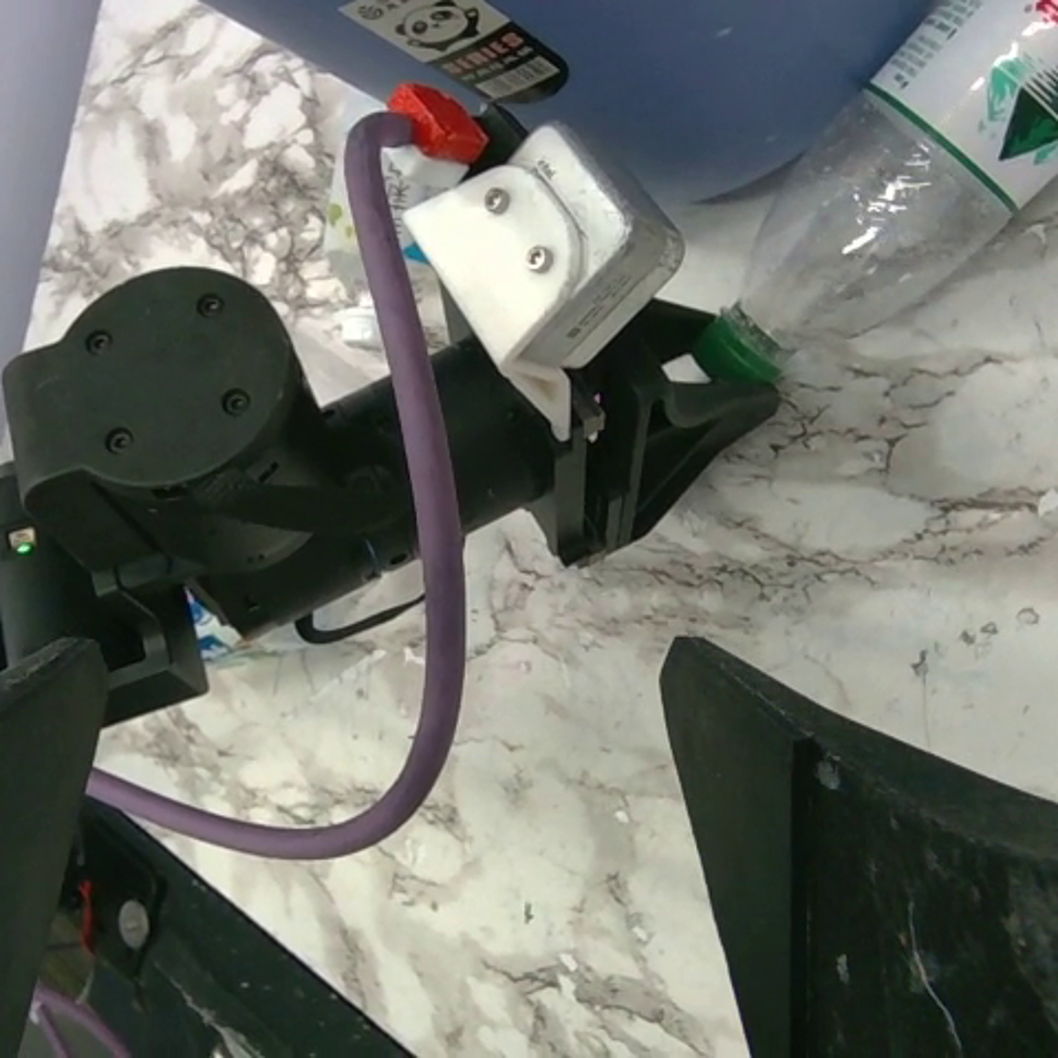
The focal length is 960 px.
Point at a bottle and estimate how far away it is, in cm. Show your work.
Pixel: (1015, 76)
Endpoints: (871, 82), (1005, 223)
Apparent size = sqrt((1005 - 871)**2 + (223 - 82)**2) = 195 px
Actual size ~ 6.0 cm
Depth = focal length * actual size / apparent size = 960 * 6.0 / 195 = 29.5 cm
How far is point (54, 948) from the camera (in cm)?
64.5
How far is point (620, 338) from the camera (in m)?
0.258
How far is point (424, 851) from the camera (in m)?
0.457
